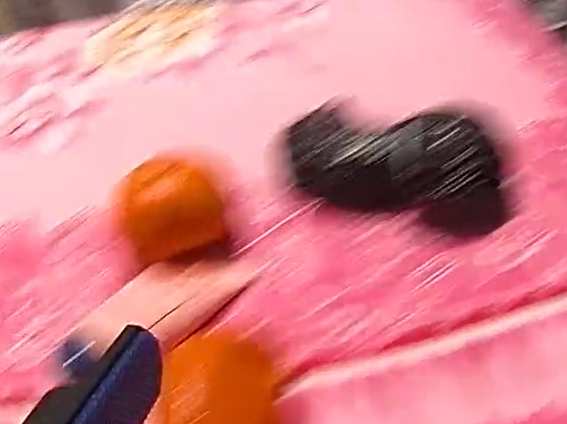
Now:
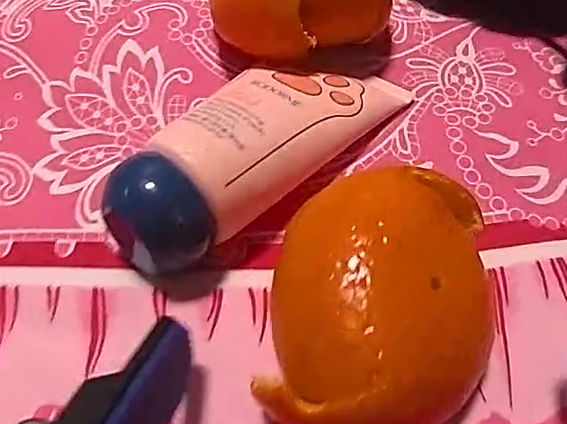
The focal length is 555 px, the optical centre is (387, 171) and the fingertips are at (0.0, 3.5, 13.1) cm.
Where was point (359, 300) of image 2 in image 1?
[190, 416]
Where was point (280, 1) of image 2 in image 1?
[155, 225]
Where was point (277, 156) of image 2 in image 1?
[156, 330]
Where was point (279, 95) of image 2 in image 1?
[156, 290]
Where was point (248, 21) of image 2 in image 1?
[137, 240]
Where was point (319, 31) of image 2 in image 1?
[182, 242]
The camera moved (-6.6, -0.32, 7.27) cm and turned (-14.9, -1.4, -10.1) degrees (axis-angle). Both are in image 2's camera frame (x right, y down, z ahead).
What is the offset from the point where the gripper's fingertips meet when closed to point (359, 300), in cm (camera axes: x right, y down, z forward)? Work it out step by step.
In image 1: (190, 416)
Lens distortion: too large to triangulate
Depth ~ 10.6 cm
Right of the camera = (x - centre x) * depth / focal length = (359 - 387) * 10.6 / 555 = -0.5 cm
Down from the camera = (y - centre y) * depth / focal length = (300 - 171) * 10.6 / 555 = 2.5 cm
Offset = (right, down, depth) - fingertips = (-0.5, 2.5, 10.6) - (0.0, 3.5, 13.1) = (-0.5, -1.0, -2.5) cm
If I closed now, would that point be between the fingertips? maybe
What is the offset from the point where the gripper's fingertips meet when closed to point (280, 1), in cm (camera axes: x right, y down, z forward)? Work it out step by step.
In image 1: (155, 225)
Lens distortion: too large to triangulate
Depth ~ 16.1 cm
Right of the camera ~ -3.3 cm
Down from the camera ~ -5.2 cm
Offset = (right, down, depth) - fingertips = (-3.3, -5.2, 16.1) - (0.0, 3.5, 13.1) = (-3.3, -8.7, 3.0) cm
If I closed now, would that point be between the fingertips? no
